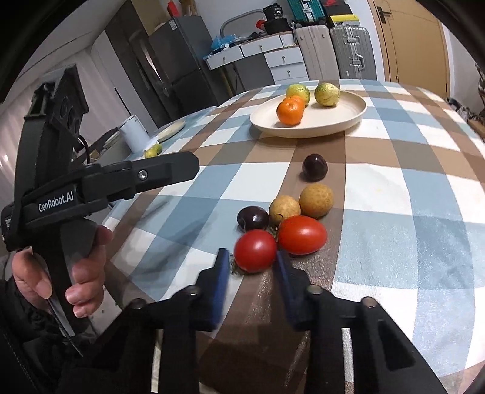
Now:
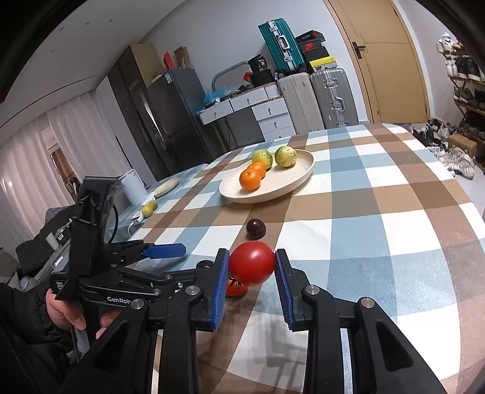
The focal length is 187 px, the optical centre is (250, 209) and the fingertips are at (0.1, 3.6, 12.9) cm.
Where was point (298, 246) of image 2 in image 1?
[372, 194]
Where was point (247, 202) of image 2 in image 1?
[290, 136]
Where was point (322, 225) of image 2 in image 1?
[392, 173]
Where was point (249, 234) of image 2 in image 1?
[307, 172]
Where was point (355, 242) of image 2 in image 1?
[431, 199]
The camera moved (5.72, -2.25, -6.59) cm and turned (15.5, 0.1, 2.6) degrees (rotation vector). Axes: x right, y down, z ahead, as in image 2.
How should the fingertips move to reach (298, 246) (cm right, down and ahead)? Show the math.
In image 1: (372, 194)
Lens distortion: too large to triangulate
Estimated depth ≈ 20.8 cm
Right of the camera ≈ 5.5 cm
Down from the camera ≈ 4.2 cm
From the fingertips = (right, down, depth) − fingertips = (5.5, 4.2, 20.8) − (0.1, 3.6, 12.9) = (5.4, 0.6, 7.9) cm
Between the fingers? no
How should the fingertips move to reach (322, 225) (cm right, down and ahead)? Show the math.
In image 1: (392, 173)
Lens distortion: too large to triangulate
Estimated depth ≈ 22.0 cm
Right of the camera ≈ 8.9 cm
Down from the camera ≈ 1.9 cm
From the fingertips = (right, down, depth) − fingertips = (8.9, 1.9, 22.0) − (0.1, 3.6, 12.9) = (8.8, -1.7, 9.1) cm
Between the fingers? no
